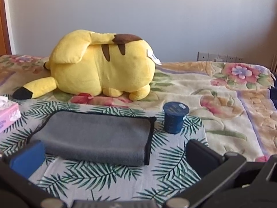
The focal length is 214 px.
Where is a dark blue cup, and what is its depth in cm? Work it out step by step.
Pixel: (175, 117)
Edge pixels: (176, 101), (176, 133)
Size in pixels = 133 - 101 = 32 px
True size ≈ 8.3 cm
Depth = focal length * true size / size in pixels = 214 * 8.3 / 32 = 55.5 cm
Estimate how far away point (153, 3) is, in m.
1.527
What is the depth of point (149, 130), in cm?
53.5
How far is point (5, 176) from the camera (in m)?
0.068
